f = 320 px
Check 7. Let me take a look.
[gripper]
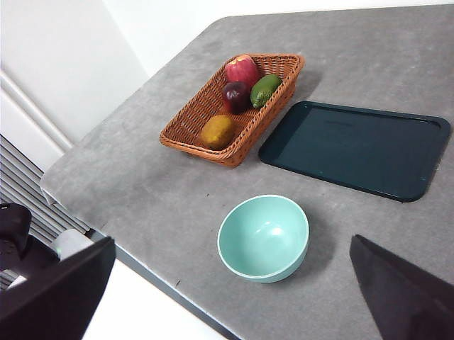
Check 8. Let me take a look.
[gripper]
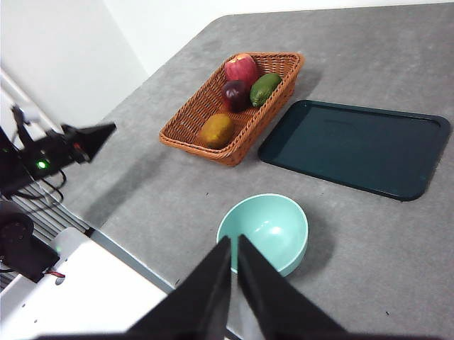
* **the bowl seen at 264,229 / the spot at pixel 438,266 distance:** 0.213 metres
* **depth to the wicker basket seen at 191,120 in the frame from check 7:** 0.669 metres
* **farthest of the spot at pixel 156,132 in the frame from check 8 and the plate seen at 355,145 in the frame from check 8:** the spot at pixel 156,132 in the frame from check 8
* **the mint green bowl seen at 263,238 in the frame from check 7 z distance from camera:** 0.457 metres
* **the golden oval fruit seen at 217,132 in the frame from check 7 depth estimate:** 0.589 metres
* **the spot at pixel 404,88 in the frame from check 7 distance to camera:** 0.567 metres
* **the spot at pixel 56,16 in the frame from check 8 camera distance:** 1.254 metres
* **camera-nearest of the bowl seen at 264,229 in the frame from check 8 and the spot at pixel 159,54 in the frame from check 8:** the bowl seen at 264,229 in the frame from check 8
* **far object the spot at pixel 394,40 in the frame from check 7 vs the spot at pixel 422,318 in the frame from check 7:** the spot at pixel 394,40 in the frame from check 7
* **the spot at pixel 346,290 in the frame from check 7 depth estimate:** 0.381 metres
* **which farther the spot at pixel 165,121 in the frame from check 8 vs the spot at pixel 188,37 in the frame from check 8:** the spot at pixel 188,37 in the frame from check 8
